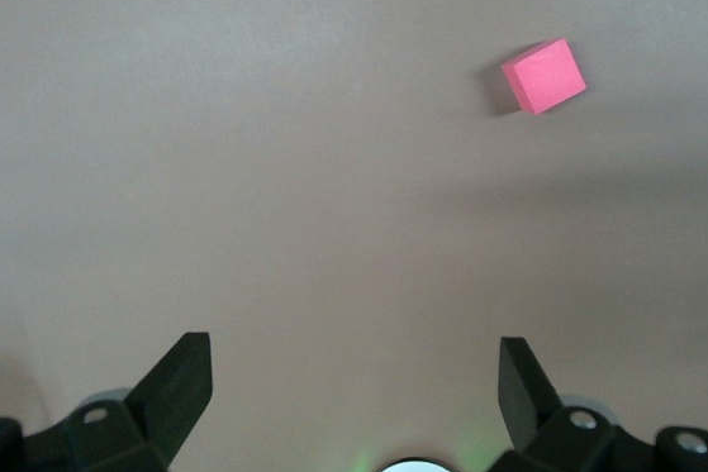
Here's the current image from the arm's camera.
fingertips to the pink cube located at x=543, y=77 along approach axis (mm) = 363
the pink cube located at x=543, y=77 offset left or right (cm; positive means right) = 17
